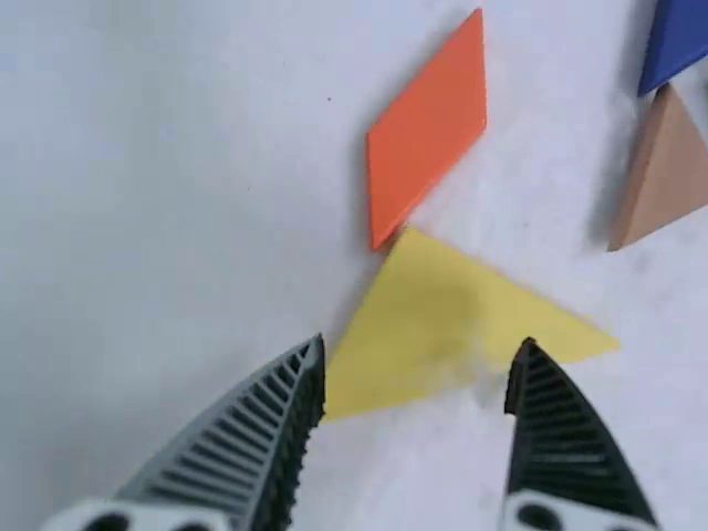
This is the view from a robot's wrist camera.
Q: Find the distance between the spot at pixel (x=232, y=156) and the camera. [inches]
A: 6.3
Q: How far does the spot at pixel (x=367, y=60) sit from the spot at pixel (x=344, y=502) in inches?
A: 5.4
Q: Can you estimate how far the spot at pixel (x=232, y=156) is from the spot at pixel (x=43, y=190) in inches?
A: 2.6
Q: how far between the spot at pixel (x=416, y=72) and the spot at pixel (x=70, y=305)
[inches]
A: 5.4
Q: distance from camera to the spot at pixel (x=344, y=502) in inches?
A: 6.2
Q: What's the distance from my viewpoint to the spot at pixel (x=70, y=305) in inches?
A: 6.6
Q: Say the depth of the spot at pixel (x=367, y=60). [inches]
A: 6.1
